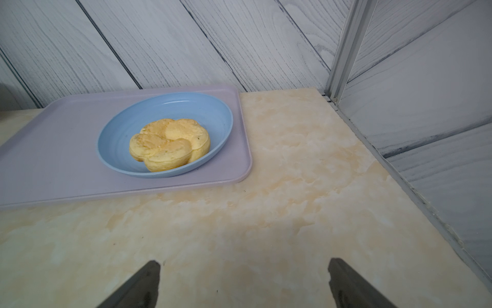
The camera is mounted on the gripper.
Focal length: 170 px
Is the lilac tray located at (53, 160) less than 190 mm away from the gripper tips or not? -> No
